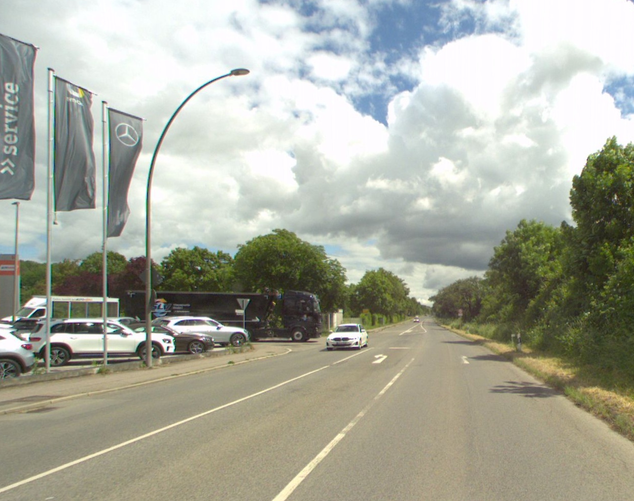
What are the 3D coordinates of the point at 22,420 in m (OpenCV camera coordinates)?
(-4.75, 2.92, 9.69)

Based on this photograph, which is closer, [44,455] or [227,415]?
[44,455]

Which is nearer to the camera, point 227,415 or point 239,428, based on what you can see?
point 239,428

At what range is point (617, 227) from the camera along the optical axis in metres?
17.2

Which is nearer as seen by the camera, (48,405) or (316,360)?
(48,405)

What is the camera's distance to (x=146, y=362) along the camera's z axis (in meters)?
18.4

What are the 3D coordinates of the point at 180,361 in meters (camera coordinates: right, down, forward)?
(-4.90, 4.29, 20.55)

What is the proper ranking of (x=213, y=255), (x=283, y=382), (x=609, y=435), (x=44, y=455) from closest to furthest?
(x=609, y=435)
(x=44, y=455)
(x=283, y=382)
(x=213, y=255)

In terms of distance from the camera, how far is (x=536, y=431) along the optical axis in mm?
5783

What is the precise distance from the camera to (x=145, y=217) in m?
19.1

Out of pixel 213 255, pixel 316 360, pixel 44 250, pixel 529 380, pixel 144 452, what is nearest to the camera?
pixel 144 452

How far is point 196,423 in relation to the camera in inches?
311

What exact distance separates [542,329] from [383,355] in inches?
357

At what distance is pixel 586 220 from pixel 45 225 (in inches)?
752

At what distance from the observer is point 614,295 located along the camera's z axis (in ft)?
42.8

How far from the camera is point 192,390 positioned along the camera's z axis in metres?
12.1

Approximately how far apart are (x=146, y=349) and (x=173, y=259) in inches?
2277

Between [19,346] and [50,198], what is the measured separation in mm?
4539

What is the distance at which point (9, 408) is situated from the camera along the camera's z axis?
423 inches

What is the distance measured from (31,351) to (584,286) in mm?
19299

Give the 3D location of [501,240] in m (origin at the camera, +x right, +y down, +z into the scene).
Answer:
(13.70, -0.93, 34.98)

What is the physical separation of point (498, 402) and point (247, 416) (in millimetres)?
4347

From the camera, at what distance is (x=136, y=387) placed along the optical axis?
13.8 meters
